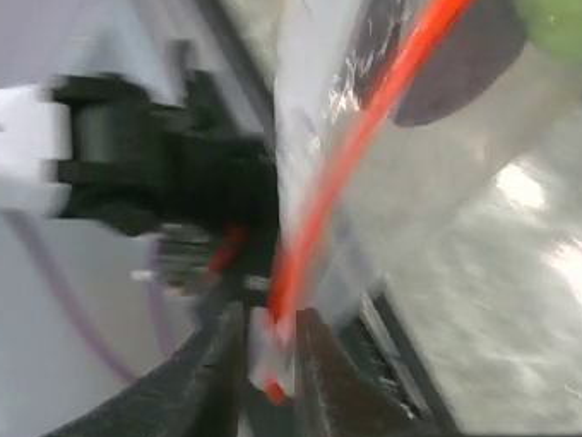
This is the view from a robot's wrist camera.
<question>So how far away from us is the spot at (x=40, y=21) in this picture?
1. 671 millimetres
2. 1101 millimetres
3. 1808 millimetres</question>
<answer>1.</answer>
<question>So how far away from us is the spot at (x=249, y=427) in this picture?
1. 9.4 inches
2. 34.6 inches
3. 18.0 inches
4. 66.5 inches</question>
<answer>3.</answer>
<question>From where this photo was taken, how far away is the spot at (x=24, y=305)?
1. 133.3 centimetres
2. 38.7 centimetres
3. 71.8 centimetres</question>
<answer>3.</answer>
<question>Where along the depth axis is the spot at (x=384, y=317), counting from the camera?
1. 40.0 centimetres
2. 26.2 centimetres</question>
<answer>1.</answer>
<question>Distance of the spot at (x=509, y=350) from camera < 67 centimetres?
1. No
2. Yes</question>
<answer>2.</answer>
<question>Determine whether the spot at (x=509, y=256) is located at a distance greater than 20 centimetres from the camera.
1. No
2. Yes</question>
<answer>2.</answer>
